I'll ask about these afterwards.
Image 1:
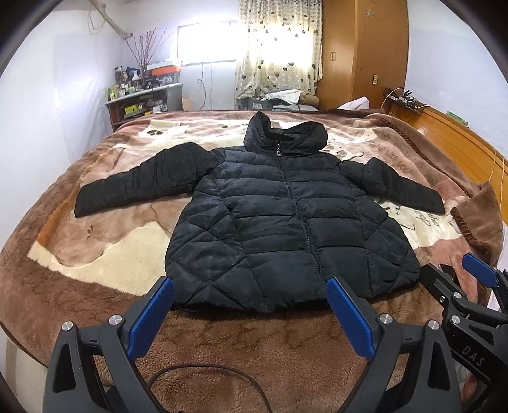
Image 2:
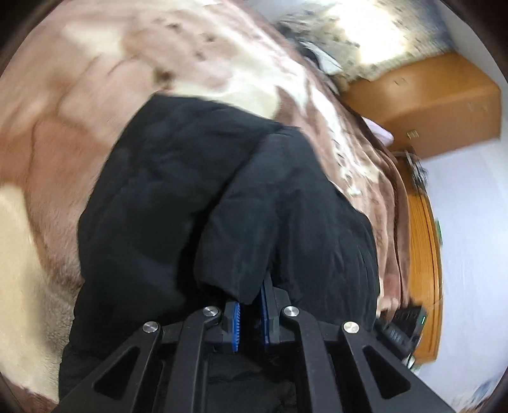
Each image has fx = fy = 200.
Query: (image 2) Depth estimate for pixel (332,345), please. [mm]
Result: 64 mm
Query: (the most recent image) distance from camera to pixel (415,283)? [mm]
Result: 856 mm
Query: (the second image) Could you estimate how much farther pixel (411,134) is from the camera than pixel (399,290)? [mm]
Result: 274 mm
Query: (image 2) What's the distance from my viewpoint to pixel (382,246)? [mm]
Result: 652 mm
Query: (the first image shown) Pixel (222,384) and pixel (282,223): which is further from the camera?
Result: pixel (282,223)
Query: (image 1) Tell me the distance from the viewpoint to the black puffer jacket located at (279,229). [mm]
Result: 368 mm
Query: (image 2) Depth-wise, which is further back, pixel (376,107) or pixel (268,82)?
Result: pixel (376,107)
